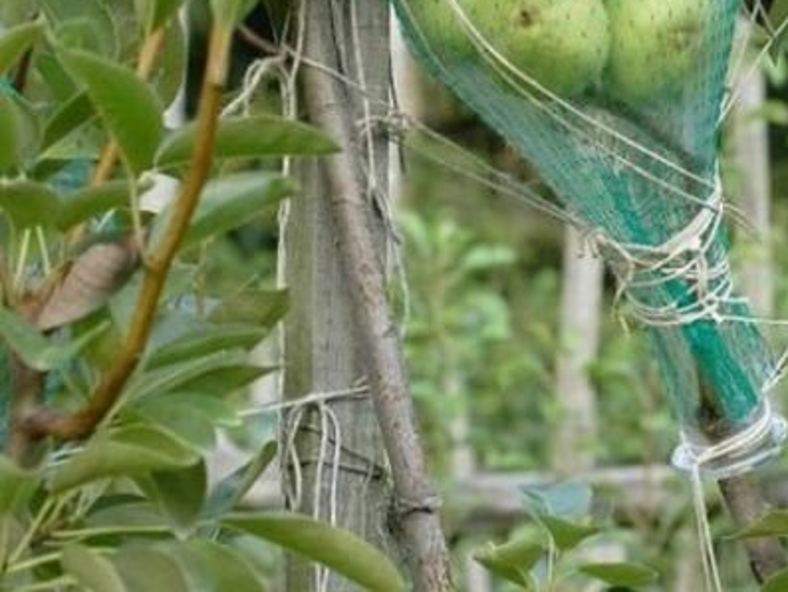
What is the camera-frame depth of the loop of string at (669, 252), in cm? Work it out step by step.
Edges: (665, 178), (665, 327)
Physical size parallel to the image plane: about 6.2 cm
Size in the image = 327 - 178 = 149 px
Focal length: about 6250 px
Distance = focal length * physical size / size in the image = 6250 * 6.2 / 149 = 260.1 cm
